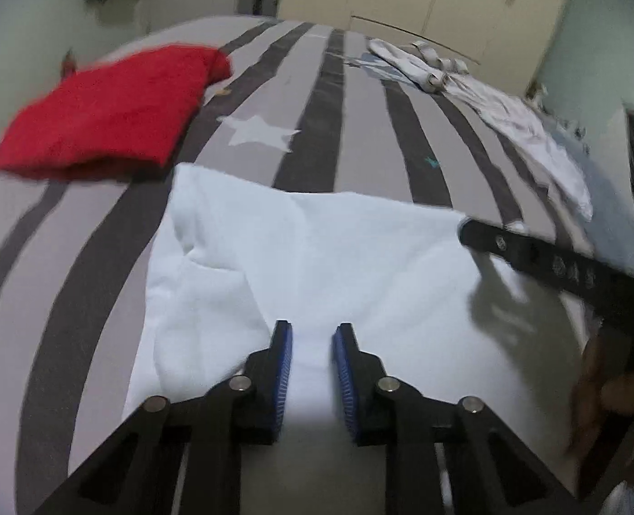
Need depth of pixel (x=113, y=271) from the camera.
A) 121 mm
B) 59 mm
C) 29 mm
A

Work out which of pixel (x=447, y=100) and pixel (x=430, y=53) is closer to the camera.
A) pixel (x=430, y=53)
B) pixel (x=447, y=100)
B

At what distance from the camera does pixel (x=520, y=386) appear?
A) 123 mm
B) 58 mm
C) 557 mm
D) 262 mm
A

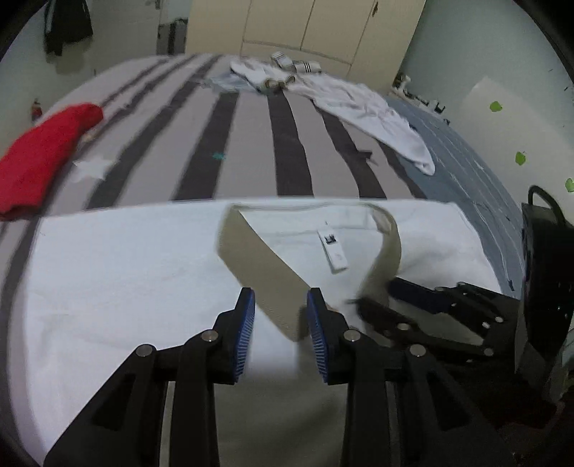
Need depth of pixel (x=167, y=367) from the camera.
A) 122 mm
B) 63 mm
B

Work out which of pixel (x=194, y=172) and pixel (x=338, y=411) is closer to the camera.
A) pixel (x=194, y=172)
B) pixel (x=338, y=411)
B

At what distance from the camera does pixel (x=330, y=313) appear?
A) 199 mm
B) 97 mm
B

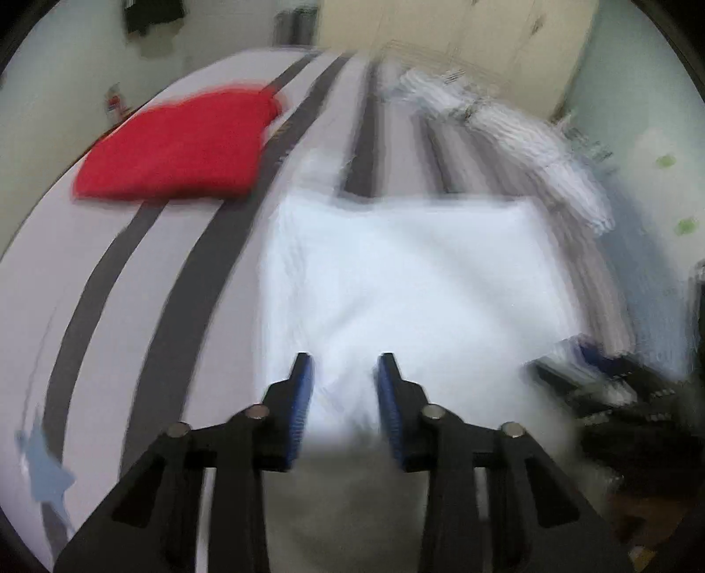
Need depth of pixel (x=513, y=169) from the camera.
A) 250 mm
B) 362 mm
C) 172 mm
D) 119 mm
B

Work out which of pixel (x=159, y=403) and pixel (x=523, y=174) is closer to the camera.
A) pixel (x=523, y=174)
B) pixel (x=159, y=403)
B

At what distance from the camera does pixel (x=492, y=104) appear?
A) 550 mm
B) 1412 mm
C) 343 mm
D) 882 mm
A

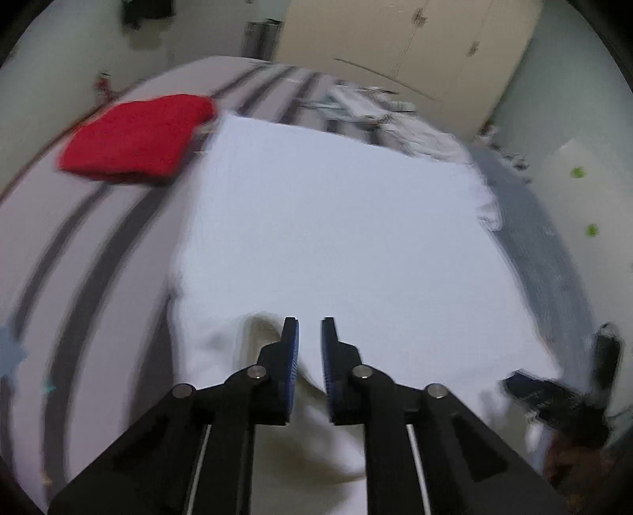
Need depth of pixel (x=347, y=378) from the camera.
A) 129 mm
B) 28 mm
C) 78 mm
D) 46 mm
C

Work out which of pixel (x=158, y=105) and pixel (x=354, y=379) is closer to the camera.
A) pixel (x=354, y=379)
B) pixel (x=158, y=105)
A

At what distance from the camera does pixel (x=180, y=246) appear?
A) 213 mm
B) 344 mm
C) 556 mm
A

